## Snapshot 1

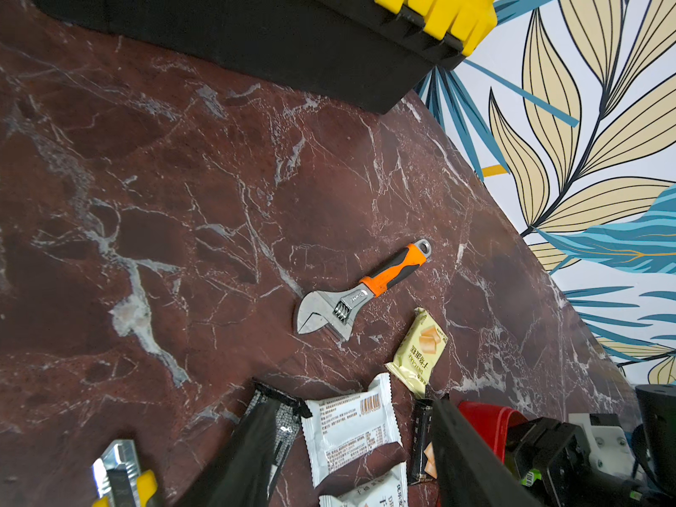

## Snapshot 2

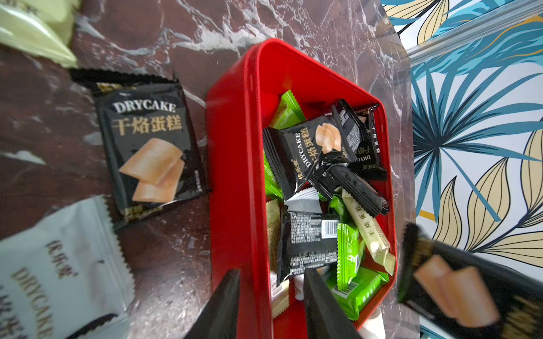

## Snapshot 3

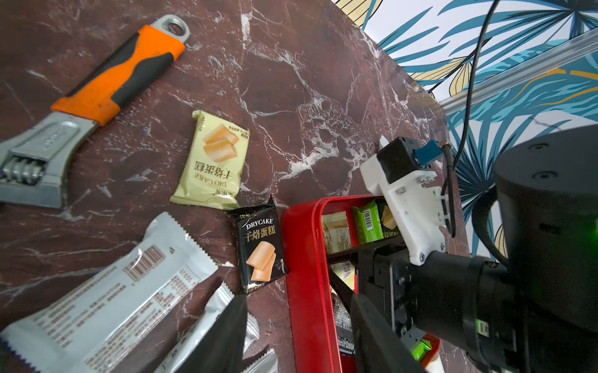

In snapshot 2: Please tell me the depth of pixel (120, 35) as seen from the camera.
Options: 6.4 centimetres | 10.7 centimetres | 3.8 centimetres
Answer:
10.7 centimetres
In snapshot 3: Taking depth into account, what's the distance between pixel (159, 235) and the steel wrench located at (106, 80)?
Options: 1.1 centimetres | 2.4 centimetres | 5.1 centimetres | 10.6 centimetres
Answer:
10.6 centimetres
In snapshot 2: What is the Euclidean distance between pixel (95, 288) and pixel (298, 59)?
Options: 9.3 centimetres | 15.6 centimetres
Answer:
15.6 centimetres
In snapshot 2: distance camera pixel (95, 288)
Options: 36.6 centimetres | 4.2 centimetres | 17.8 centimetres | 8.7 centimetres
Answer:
8.7 centimetres
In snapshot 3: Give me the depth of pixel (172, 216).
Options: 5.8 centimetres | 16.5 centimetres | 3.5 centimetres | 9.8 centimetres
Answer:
16.5 centimetres
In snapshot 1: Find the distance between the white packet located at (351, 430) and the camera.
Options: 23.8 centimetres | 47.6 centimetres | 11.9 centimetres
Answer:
23.8 centimetres
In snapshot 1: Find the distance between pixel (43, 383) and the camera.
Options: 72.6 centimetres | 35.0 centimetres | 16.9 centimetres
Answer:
16.9 centimetres
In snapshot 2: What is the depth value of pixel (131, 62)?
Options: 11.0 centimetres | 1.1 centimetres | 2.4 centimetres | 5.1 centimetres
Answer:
11.0 centimetres
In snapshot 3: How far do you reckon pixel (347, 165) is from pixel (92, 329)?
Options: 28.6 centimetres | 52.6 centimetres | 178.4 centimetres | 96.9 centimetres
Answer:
28.6 centimetres
